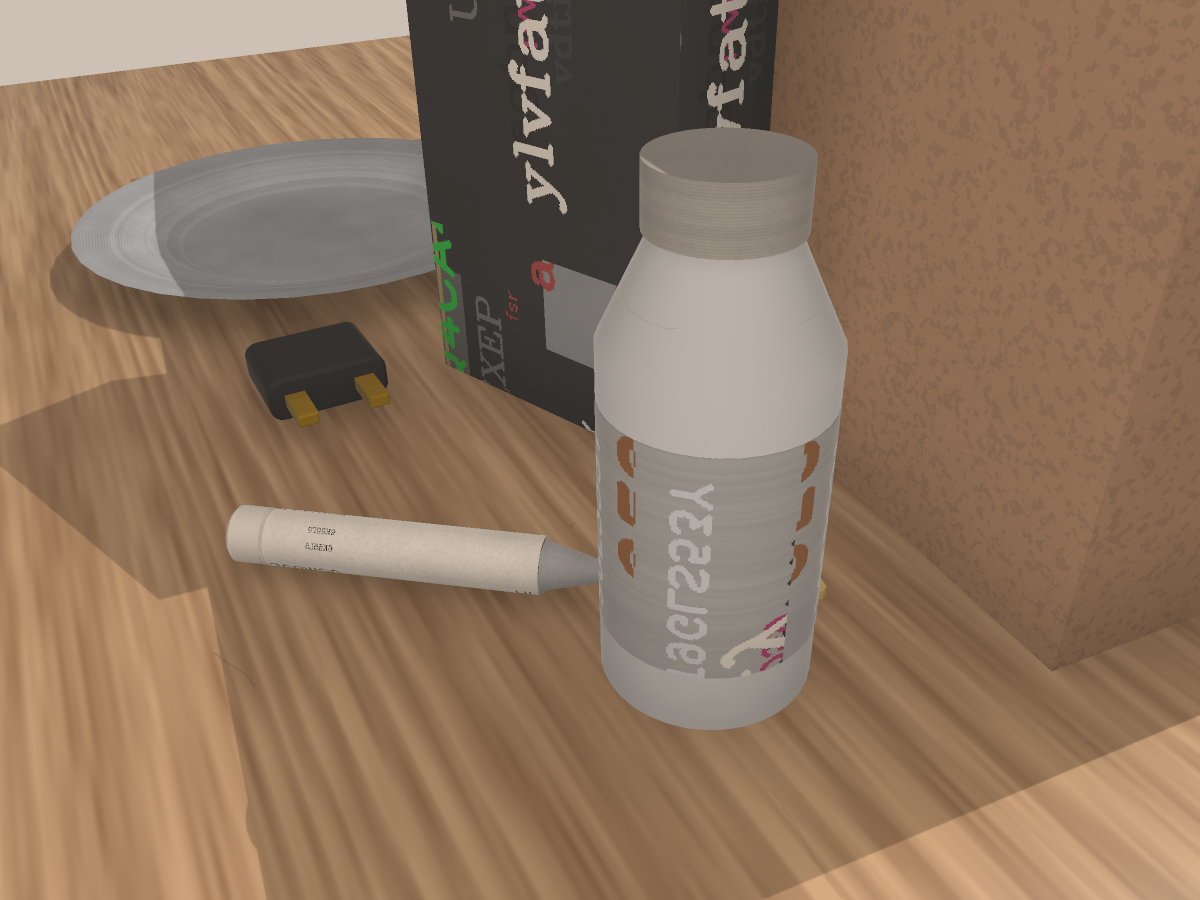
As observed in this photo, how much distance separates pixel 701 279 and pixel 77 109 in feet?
1.940

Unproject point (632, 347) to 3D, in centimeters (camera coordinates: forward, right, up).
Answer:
(18.6, 0.6, 1.8)

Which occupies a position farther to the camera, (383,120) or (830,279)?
(383,120)

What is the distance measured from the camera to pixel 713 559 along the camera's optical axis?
19.9 cm

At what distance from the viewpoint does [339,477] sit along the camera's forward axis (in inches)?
12.01

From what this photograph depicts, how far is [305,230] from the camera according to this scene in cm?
45.5

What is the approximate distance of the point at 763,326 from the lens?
179 millimetres

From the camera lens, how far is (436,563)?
256 millimetres

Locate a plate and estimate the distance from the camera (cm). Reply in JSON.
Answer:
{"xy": [267, 222], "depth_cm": 46.4}

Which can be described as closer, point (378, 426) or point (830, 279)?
point (830, 279)

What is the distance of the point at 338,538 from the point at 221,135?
1.337ft

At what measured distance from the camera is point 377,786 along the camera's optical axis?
8.38 inches

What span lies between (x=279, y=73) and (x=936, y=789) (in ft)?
2.122

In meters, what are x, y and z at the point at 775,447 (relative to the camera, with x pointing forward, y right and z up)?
(0.187, 0.031, 0.000)

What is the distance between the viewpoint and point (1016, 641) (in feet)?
0.801

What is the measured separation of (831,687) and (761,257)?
0.341ft

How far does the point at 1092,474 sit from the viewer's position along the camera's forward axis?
8.32 inches

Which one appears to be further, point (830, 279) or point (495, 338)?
point (495, 338)

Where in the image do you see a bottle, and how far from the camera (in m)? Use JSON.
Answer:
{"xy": [716, 432], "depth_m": 0.184}
